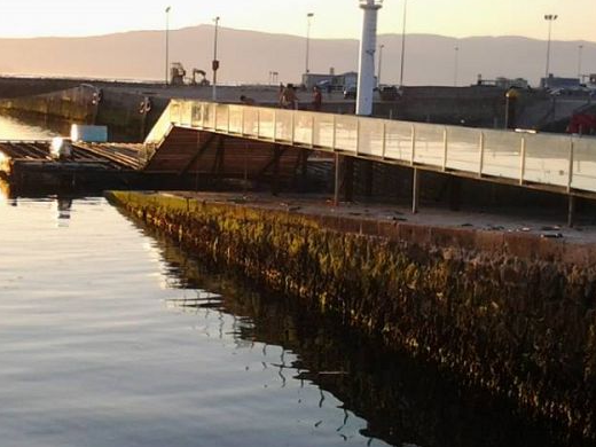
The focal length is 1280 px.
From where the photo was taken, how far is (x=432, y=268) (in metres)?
20.0

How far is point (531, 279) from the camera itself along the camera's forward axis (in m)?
17.4

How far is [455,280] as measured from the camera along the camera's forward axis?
19117mm

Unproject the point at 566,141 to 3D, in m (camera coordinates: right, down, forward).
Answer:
(5.06, -1.54, 23.98)

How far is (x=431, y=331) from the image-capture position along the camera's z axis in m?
20.0

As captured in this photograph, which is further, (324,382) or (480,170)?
(480,170)

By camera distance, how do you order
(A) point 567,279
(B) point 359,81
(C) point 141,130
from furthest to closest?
1. (C) point 141,130
2. (B) point 359,81
3. (A) point 567,279

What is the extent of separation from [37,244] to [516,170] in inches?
540

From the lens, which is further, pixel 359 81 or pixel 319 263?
pixel 359 81

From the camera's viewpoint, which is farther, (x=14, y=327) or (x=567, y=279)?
(x=14, y=327)

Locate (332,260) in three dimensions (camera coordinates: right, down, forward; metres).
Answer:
(0.67, 0.72, 24.63)

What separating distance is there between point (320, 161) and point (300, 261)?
54.1ft

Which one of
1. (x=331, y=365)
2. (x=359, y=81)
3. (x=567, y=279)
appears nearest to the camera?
(x=567, y=279)

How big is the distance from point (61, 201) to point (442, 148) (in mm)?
19734

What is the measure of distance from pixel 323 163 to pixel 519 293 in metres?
25.6

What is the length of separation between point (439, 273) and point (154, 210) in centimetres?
1975

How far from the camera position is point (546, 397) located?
16670 mm

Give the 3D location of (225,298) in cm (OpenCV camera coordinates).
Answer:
(-150, 155, 2655)

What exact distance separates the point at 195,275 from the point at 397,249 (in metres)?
8.84

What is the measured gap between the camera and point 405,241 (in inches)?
885

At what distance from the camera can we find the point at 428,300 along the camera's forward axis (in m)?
20.0

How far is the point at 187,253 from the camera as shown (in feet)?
108

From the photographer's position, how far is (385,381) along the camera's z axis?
19.4 metres
